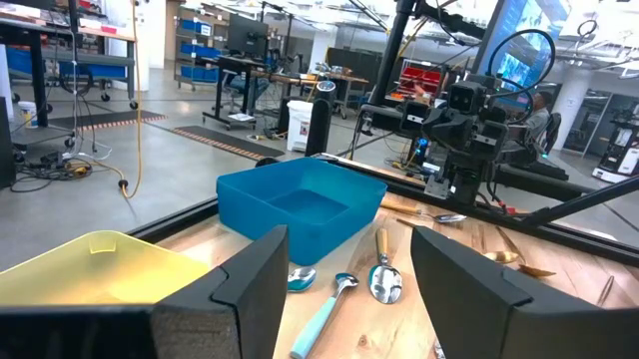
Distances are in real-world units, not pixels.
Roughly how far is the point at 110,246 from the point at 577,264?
0.719 metres

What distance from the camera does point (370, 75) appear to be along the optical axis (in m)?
5.587

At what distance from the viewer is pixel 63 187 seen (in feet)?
7.346

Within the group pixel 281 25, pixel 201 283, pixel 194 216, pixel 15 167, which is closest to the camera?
pixel 201 283

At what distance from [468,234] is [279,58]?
4847mm

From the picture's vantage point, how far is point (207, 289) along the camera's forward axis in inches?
2.48

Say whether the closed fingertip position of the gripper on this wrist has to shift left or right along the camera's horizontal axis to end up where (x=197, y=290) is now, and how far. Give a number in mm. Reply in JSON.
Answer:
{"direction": "left", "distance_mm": 34}

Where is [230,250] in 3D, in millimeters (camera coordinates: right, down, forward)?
(-120, 89, 420)

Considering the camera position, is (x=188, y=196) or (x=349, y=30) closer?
(x=188, y=196)

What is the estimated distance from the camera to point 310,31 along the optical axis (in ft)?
17.862

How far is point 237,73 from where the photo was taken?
445.8 centimetres

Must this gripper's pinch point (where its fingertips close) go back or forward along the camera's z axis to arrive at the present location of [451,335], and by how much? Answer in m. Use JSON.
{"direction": "back", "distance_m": 0.030}

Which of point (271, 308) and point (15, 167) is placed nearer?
point (271, 308)

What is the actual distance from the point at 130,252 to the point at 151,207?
2157mm

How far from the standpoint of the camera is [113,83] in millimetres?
4958

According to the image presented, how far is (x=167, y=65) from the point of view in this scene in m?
5.945

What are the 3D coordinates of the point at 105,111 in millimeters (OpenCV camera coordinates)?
(-2829, -930, 4174)

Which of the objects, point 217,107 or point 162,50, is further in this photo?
point 162,50

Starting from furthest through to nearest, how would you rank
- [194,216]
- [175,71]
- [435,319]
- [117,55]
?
1. [175,71]
2. [117,55]
3. [194,216]
4. [435,319]

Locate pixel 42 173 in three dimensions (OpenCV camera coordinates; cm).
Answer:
(-204.2, -6.9, 233.1)

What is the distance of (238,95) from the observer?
5.218 meters

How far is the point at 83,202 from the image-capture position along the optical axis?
210.8cm

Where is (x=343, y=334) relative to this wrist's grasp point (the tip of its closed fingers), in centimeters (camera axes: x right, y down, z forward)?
(1.1, 13.3, 21.2)

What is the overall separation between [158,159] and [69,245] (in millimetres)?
3130

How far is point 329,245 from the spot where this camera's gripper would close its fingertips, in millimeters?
346

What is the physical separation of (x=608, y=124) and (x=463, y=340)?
238.27 inches

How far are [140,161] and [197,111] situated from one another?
255.0cm
